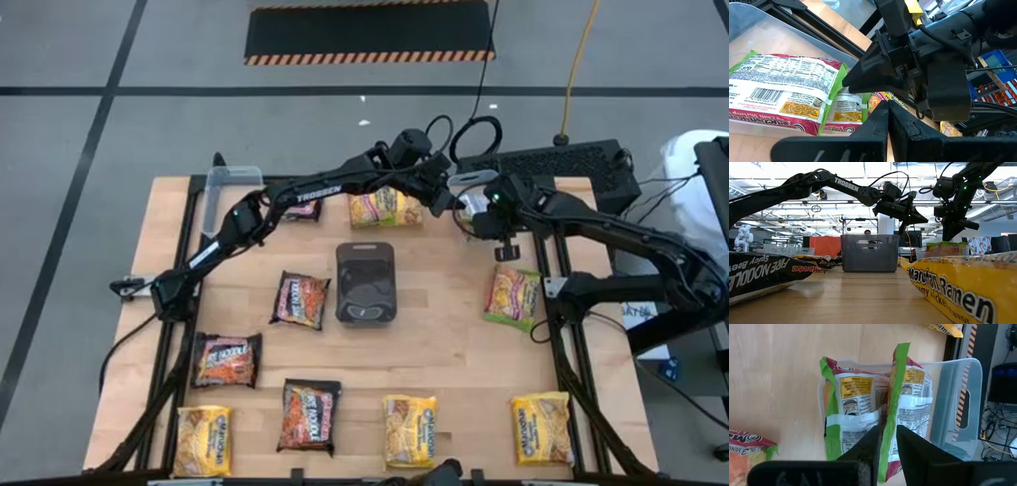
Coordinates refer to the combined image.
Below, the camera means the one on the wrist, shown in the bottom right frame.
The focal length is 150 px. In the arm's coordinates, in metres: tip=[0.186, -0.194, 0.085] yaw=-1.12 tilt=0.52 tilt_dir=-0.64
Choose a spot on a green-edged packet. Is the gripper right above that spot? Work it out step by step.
Green-edged packet: at (896, 396)
Where the gripper would land: (881, 428)
Offset right in the image ≈ 0.013 m
Offset up in the image ≈ 0.026 m
Image right, in the arm's axes = (cos(yaw), sin(yaw)) = (cos(-1.12), sin(-1.12)) = (0.436, -0.900)
Image up, in the arm's axes = (-sin(yaw), cos(yaw)) = (0.900, 0.436)
Move = offset right · image right + offset up · image up = 0.013 · (0.436, -0.900) + 0.026 · (0.900, 0.436) = (0.029, 0.000) m
New position = tip + move = (0.186, -0.194) + (0.029, 0.000) = (0.215, -0.194) m
Length of the move = √(0.029² + 0.000²) = 0.029 m
Lined up (within 0.02 m)? 0.029 ≥ 0.02, so no
